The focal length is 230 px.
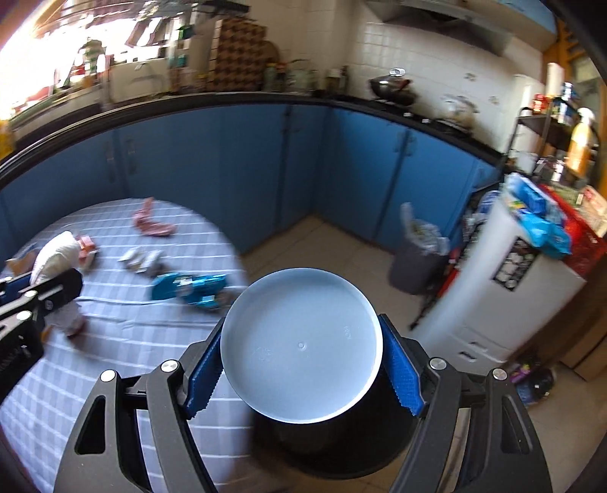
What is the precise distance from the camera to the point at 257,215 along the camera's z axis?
3.590 ft

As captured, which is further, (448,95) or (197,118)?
(448,95)

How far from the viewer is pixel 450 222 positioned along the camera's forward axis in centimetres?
103.3

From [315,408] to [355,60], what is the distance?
1963mm

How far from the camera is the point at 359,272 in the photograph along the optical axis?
120.9 cm

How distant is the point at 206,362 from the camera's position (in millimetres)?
78

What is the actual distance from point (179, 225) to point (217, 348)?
0.30 meters

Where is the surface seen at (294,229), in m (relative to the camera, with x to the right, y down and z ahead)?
(-0.052, -0.173, 1.413)

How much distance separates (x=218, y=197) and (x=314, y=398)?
0.86 metres

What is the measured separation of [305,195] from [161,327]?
1.26m

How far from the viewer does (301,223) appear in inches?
57.95

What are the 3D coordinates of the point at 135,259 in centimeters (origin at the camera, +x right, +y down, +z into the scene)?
(-21.6, 0.2, 24.4)

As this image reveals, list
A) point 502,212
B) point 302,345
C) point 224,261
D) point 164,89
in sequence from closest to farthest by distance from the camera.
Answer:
point 302,345 → point 224,261 → point 502,212 → point 164,89

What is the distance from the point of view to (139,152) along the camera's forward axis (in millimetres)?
473

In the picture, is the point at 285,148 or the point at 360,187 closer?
the point at 285,148

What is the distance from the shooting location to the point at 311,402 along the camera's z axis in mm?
80

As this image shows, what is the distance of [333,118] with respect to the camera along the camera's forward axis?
3.694ft

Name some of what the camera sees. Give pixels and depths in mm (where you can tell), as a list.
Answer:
- blue paper cup [302,345]: 95 mm
- black bin [334,448]
